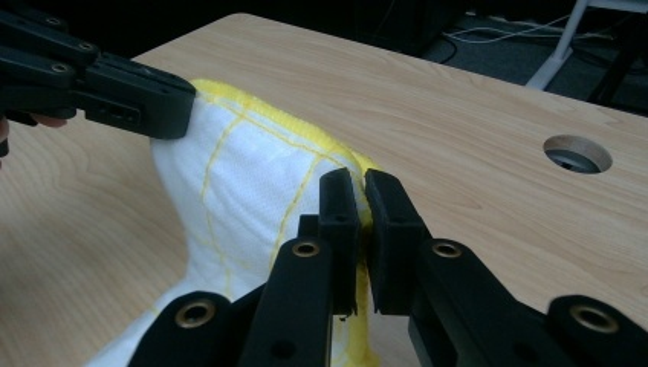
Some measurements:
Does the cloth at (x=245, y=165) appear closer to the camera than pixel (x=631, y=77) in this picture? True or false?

True

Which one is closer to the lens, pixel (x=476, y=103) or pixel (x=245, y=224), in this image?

Pixel (x=245, y=224) is in front.

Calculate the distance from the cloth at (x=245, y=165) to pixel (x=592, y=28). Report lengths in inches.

About 87.9 inches.

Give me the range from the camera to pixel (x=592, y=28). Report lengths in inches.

66.1 inches, roughly.

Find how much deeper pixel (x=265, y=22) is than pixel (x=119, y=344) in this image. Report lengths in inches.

Estimated 13.6 inches.

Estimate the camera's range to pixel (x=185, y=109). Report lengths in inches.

It's 5.3 inches away.

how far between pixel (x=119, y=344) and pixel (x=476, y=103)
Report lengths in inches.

That's roughly 14.3 inches.

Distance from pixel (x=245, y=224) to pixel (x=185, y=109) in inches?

Approximately 2.2 inches.

